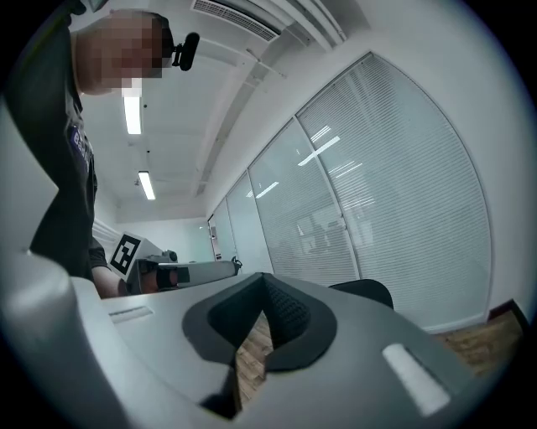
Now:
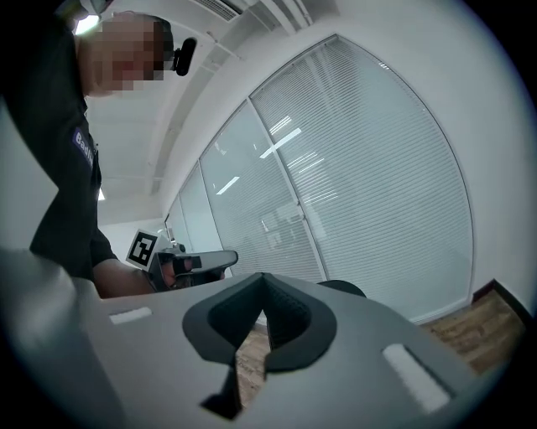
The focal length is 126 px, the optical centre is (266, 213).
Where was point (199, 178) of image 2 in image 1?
[247, 184]
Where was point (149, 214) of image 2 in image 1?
[194, 213]
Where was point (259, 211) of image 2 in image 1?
[305, 219]
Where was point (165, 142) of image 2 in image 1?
[212, 150]
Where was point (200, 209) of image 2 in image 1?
[247, 212]
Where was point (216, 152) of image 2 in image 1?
[264, 163]
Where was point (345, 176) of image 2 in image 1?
[381, 194]
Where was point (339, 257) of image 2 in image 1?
[372, 262]
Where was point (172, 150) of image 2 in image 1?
[218, 157]
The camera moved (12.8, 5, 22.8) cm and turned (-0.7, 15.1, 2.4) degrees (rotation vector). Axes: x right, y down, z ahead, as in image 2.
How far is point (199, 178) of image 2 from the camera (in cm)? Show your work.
In image 1: (247, 184)
Lens distortion: too large to triangulate
Estimated depth ≈ 182.2 cm
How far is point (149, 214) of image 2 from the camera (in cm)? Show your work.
In image 1: (194, 213)
Lens distortion: too large to triangulate
Estimated depth ≈ 334.3 cm
